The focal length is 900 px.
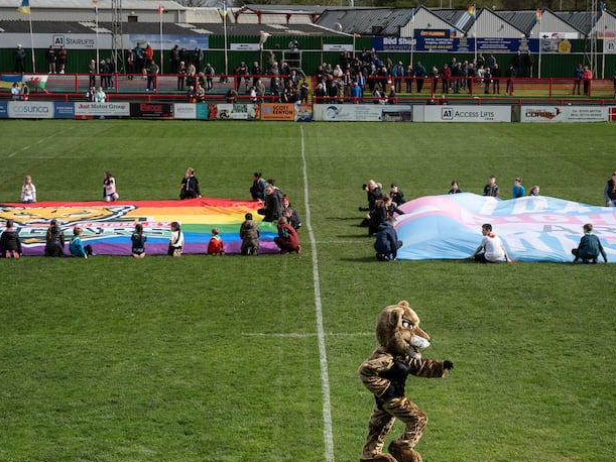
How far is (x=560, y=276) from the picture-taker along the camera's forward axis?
1938cm

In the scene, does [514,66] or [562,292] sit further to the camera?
[514,66]

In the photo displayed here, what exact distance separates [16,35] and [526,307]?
5412cm

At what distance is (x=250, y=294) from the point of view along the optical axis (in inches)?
716

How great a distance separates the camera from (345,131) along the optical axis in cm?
4560

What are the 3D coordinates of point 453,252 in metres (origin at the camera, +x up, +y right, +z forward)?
(-0.51, 3.44, 21.32)

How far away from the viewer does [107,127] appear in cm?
4715

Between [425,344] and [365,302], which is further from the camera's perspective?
[365,302]

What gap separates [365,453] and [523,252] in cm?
1180

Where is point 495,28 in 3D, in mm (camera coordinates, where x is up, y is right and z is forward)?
(15762, 14620, 69974)

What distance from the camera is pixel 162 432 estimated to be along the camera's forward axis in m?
11.4

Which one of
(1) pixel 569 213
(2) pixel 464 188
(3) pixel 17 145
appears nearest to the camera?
(1) pixel 569 213

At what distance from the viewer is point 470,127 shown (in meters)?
47.5

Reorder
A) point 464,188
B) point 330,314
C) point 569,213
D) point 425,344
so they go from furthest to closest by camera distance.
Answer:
1. point 464,188
2. point 569,213
3. point 330,314
4. point 425,344

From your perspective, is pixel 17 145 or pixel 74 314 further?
pixel 17 145

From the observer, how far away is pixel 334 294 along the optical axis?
59.4 ft

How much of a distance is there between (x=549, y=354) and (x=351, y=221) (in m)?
12.4

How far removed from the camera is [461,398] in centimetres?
1251

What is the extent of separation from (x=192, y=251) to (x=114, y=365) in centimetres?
825

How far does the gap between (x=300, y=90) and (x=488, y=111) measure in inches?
418

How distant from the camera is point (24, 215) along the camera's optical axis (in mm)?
25305

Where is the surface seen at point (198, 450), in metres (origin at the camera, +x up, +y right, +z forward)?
(-2.64, -1.32, 10.91)

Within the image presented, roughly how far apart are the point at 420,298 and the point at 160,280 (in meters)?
5.59
